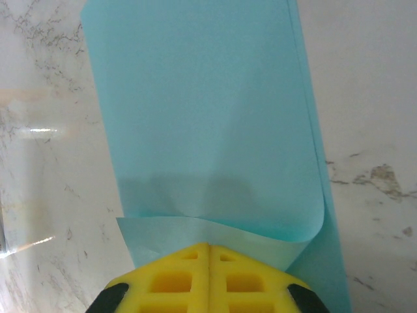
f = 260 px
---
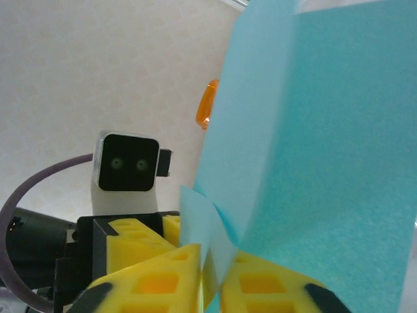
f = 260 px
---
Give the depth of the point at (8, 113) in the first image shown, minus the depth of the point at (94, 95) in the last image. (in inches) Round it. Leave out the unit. -15
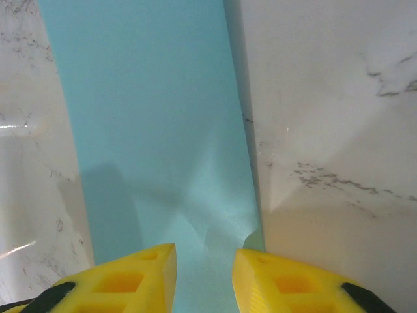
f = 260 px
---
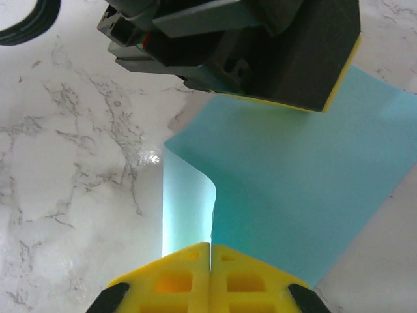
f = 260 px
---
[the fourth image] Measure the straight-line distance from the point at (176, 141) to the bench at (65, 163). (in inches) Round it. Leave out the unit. 3
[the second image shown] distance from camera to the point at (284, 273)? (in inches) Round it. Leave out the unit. 3
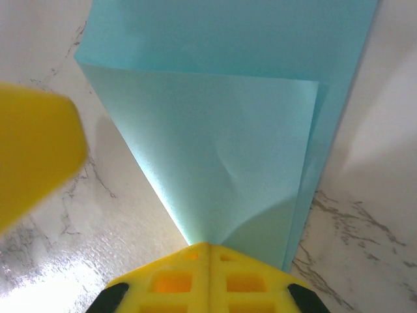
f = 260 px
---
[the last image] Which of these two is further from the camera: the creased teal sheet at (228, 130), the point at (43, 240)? point at (43, 240)
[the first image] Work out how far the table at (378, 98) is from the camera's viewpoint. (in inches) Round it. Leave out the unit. 2
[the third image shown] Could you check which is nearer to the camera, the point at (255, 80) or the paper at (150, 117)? point at (255, 80)
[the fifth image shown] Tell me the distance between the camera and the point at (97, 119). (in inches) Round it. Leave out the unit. 5
